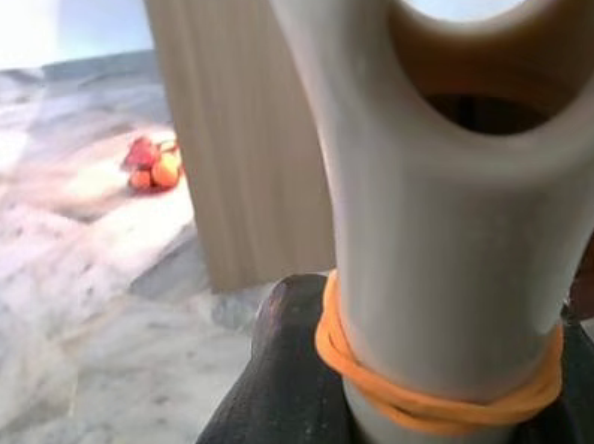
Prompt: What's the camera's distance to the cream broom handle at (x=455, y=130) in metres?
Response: 0.064 m

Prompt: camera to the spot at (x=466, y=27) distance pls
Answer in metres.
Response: 0.071 m

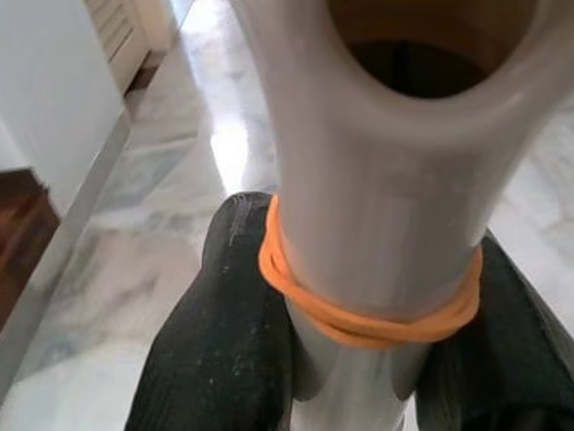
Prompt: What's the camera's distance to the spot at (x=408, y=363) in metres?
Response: 0.073 m

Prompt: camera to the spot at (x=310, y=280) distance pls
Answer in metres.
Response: 0.061 m

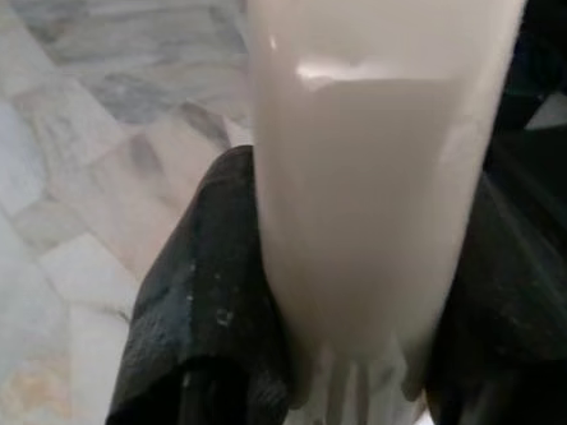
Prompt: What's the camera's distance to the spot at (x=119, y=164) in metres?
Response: 1.128 m

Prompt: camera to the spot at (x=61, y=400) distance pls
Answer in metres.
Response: 0.806 m

